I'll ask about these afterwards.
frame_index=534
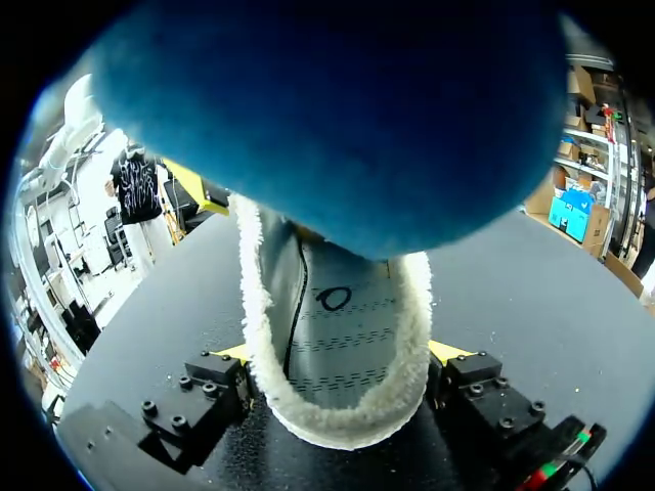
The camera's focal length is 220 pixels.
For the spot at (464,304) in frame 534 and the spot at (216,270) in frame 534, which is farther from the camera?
the spot at (216,270) in frame 534
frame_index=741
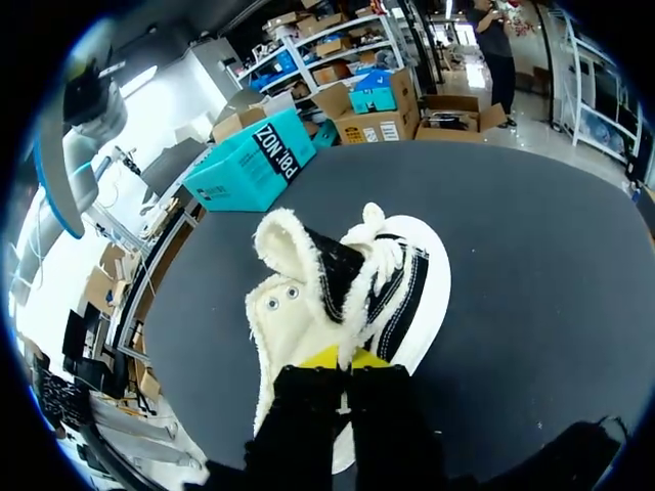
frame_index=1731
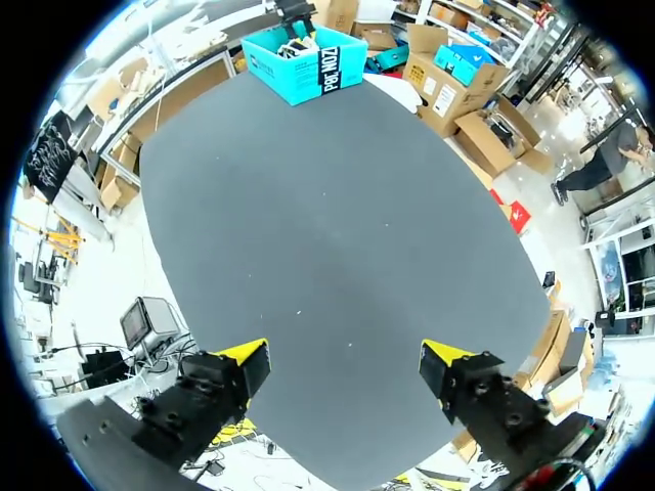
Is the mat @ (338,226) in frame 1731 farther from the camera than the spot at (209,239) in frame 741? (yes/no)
no
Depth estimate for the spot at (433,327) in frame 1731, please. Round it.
13 inches
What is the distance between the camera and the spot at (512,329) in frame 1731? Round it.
14 inches
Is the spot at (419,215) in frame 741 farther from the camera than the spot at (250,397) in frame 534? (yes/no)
yes
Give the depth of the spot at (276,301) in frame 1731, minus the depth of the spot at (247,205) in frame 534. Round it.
9 inches
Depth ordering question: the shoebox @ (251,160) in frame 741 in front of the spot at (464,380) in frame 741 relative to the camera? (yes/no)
no
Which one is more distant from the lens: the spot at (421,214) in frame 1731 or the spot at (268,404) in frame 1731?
the spot at (421,214) in frame 1731
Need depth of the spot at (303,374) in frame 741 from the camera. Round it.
3 inches
